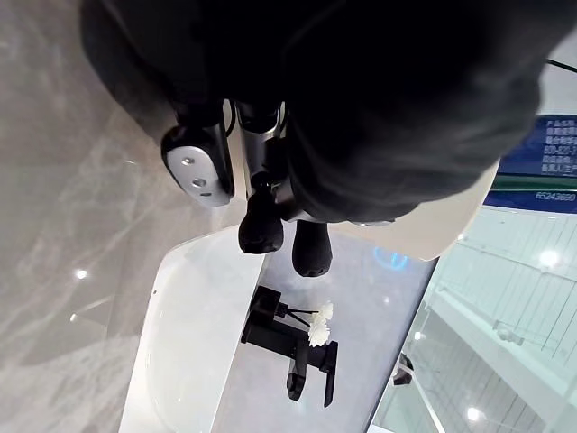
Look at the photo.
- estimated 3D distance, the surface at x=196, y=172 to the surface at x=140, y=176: 1.8 centimeters
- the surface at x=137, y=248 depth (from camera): 9.9 centimeters
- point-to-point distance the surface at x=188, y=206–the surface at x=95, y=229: 4.9 centimeters
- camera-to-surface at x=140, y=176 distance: 8.8 centimeters
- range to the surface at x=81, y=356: 8.9 centimeters
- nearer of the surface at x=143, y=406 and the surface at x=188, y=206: the surface at x=188, y=206
